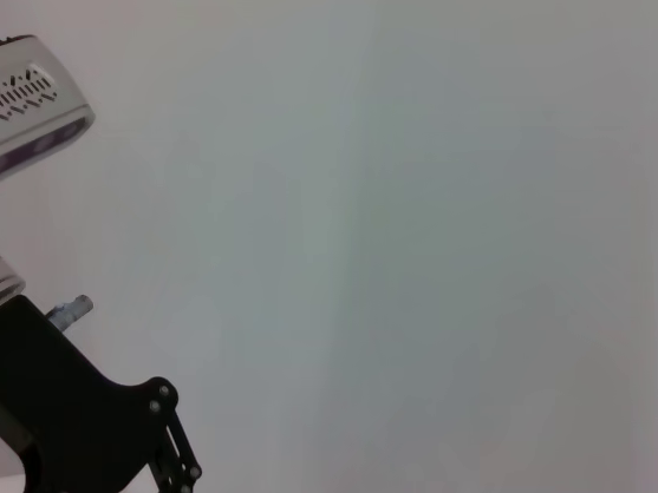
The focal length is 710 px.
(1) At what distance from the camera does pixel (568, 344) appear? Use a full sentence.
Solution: Relative to the camera, pixel (568, 344) sits at a depth of 427 millimeters.
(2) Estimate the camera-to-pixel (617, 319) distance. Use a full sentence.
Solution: The distance between the lens and pixel (617, 319) is 407 millimeters.
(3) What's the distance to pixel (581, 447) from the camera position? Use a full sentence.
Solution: From the lens, pixel (581, 447) is about 421 millimeters away.
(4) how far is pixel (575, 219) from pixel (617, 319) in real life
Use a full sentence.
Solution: Measured in 3D, the distance from pixel (617, 319) to pixel (575, 219) is 62 millimeters.
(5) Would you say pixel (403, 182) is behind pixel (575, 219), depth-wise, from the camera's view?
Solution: yes
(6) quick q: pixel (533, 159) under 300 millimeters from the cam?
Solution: no
